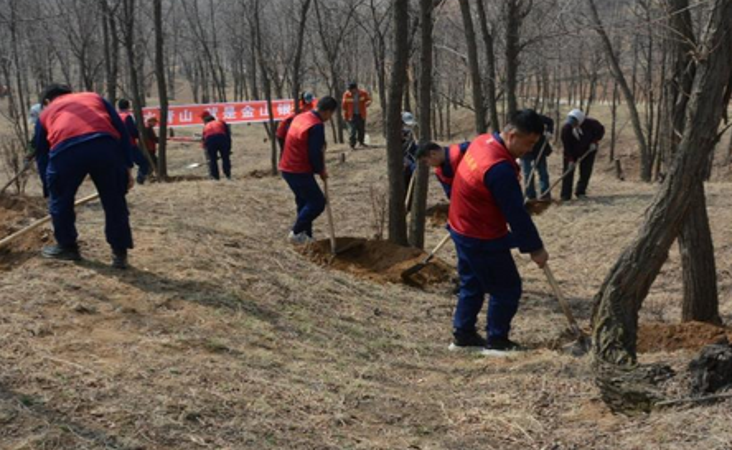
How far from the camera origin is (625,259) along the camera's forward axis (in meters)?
4.86

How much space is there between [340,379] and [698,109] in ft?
9.09

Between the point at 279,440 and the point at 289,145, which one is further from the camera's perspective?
the point at 289,145

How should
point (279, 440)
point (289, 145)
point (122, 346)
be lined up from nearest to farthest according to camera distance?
point (279, 440), point (122, 346), point (289, 145)

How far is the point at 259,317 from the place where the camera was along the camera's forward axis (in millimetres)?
5868

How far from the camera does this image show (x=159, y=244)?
7.09 metres

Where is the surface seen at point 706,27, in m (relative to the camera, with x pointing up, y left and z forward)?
(1.21, -2.09, 4.78)

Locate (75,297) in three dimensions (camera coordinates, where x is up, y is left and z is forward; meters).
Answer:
(-0.49, 1.98, 5.36)

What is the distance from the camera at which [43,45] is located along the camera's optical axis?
39726mm

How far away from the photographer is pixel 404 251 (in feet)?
29.7

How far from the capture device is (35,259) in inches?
243

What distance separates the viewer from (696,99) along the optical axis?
15.9 feet

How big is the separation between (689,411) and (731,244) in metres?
6.51

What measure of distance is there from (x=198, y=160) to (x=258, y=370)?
22.1 m

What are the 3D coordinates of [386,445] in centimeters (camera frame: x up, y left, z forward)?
(-109, -10, 390)

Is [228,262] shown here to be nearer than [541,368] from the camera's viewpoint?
No

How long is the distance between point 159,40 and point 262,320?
12.3 metres

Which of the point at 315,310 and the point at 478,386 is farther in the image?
the point at 315,310

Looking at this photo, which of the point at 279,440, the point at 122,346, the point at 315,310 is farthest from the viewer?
the point at 315,310

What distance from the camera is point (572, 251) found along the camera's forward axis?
1076 cm

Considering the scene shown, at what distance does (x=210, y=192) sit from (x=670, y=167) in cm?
874

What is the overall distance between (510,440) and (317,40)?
135 feet

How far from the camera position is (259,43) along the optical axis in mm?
20391
